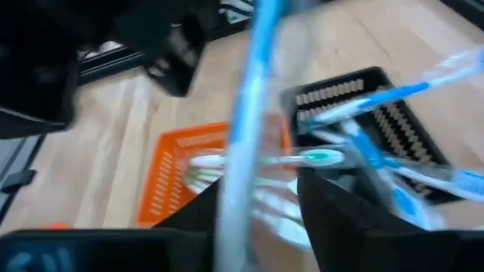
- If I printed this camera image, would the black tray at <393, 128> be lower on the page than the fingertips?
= no
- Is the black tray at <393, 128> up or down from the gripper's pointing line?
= down
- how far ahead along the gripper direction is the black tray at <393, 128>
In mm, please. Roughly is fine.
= 136
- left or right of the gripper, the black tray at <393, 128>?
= right
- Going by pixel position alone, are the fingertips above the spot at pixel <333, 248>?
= yes
